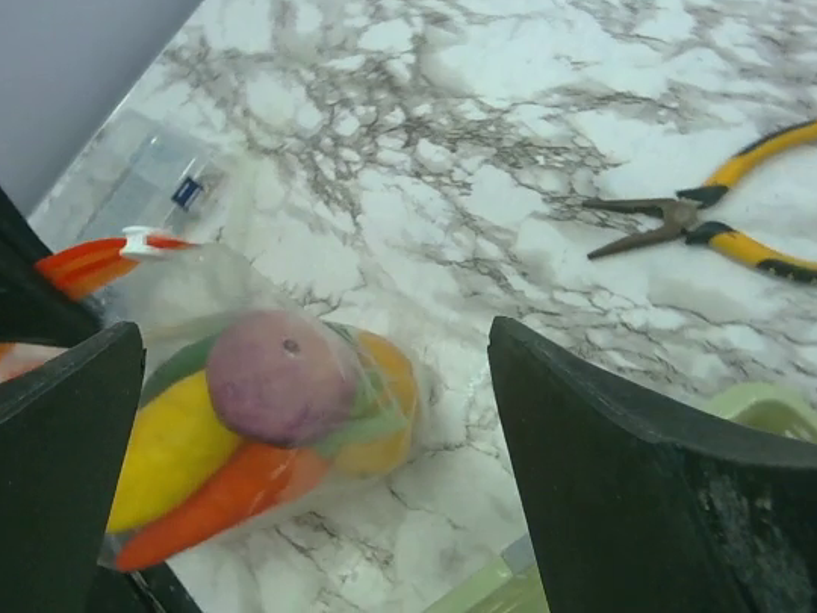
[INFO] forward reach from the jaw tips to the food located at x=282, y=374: 0.06 m
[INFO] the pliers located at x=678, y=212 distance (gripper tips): 0.31 m
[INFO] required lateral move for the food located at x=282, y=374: left
